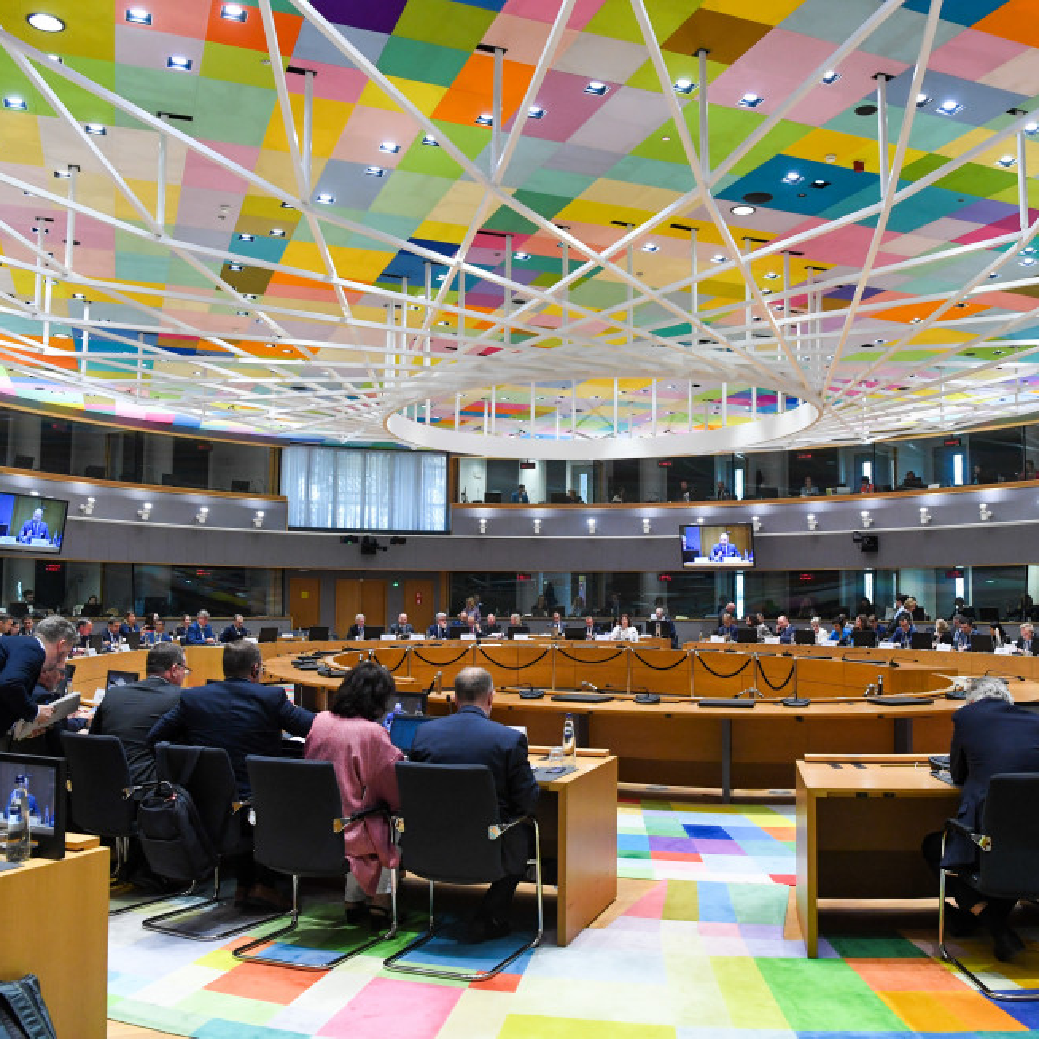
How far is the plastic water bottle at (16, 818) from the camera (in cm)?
312.4
